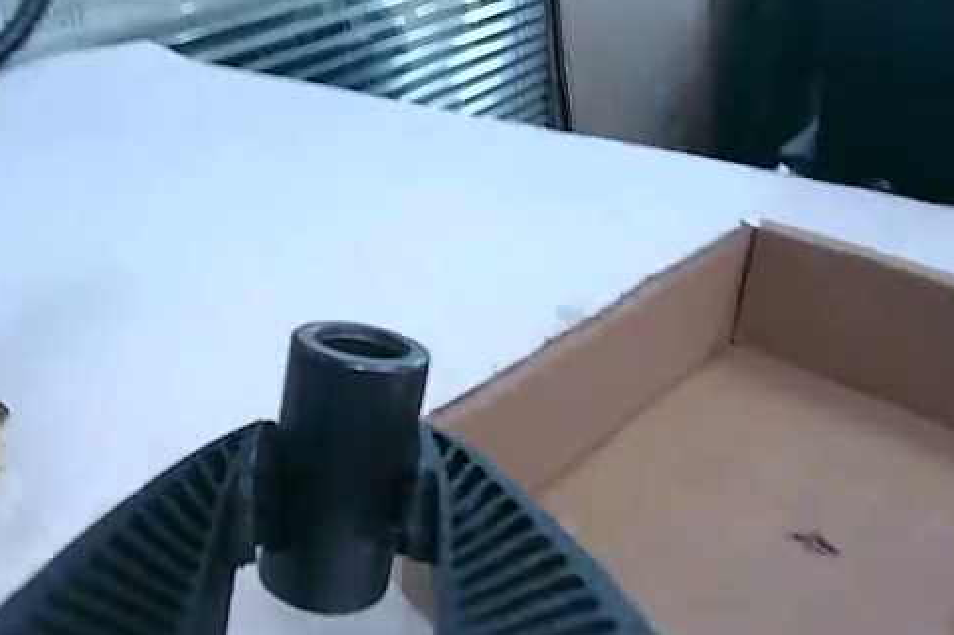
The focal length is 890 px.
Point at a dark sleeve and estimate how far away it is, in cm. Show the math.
Pixel: (355, 396)
Edge pixels: (330, 614), (347, 322)
Size in pixels = √((347 − 330)² + (614 − 322)²) = 292 px
Physical size ≈ 3.9 cm
Distance from the camera = focal length × physical size ÷ size in pixels = 890 × 3.9 ÷ 292 = 11.9 cm
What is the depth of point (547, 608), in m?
0.088
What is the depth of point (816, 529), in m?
0.214
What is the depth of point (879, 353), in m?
0.253
